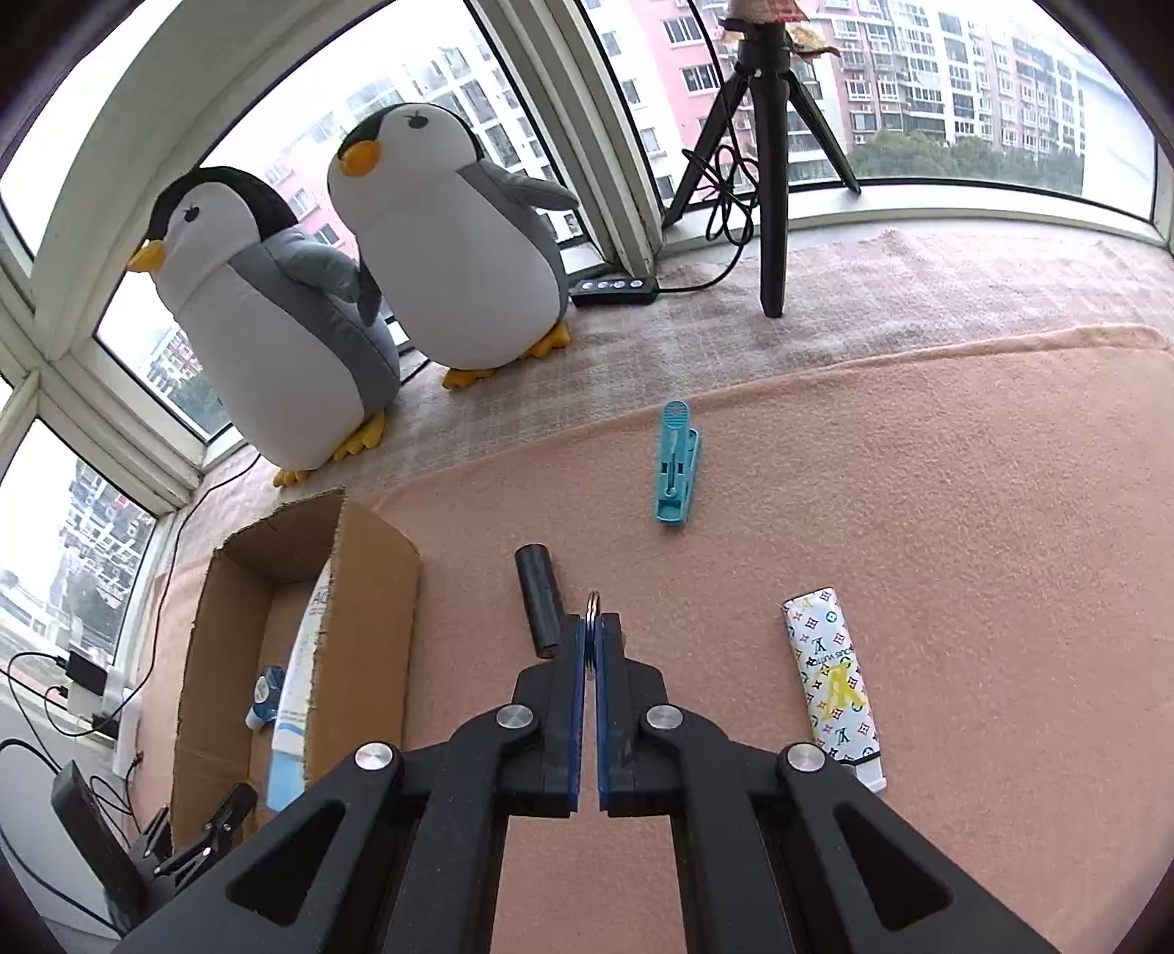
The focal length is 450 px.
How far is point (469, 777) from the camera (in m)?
0.058
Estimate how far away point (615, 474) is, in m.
0.233
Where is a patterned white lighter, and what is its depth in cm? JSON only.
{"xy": [837, 707], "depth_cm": 13.1}
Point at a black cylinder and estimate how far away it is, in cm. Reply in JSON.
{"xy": [536, 571], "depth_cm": 20.3}
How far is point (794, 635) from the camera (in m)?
0.153
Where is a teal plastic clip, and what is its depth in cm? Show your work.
Position in the image: (679, 439)
Edges: (671, 525), (684, 402)
Apparent span = √((684 − 671)² + (525 − 402)²) = 124 px
Actual span ≈ 5.8 cm
Distance = focal length × actual span ÷ apparent span = 450 × 5.8 ÷ 124 = 21.0 cm
